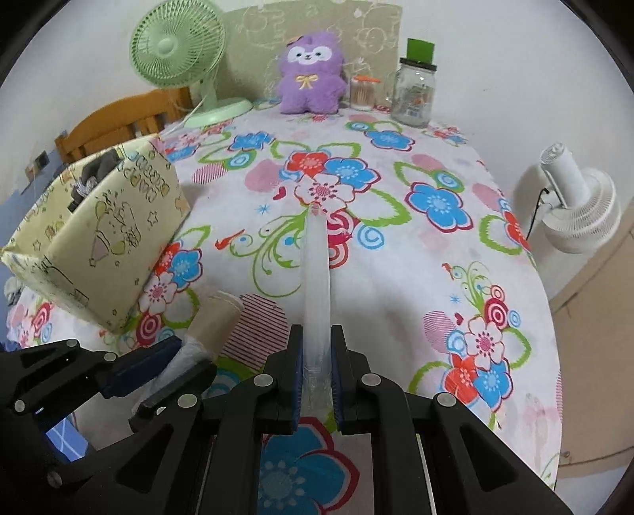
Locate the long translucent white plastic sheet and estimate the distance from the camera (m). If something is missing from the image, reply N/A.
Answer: (316, 277), 0.146 m
